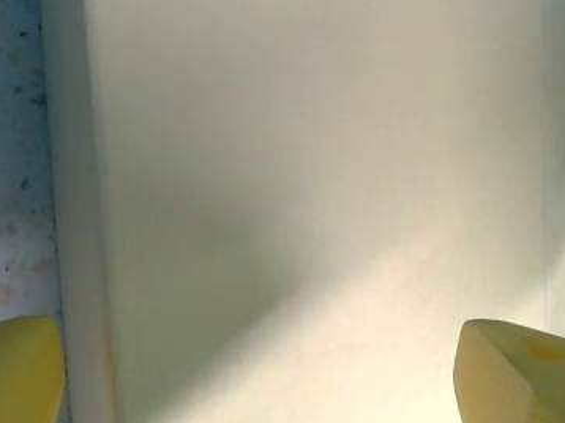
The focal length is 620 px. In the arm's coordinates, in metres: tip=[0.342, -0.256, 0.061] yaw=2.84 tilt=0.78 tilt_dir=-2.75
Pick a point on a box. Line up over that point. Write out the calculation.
Box: pixel (329, 109)
Going straight down, the gripper lands at: (235, 338)
Error right in the picture ≈ 0.018 m
Error up in the picture ≈ 0.036 m
Picture right, in the arm's axes = (cos(yaw), sin(yaw)) = (cos(2.84), sin(2.84)) = (-0.955, 0.297)
Picture up, in the arm's axes = (-sin(yaw), cos(yaw)) = (-0.297, -0.955)
Move = error right × picture right + error up × picture up = 0.018 × (-0.955, 0.297) + 0.036 × (-0.297, -0.955) = (-0.028, -0.029) m
Goal = tip + move = (0.342, -0.256) + (-0.028, -0.029) = (0.314, -0.285) m
Length of the move = √((-0.028)² + (-0.029)²) = 0.040 m
Lined up already (within 0.02 m)? 0.040 ≥ 0.02, so no
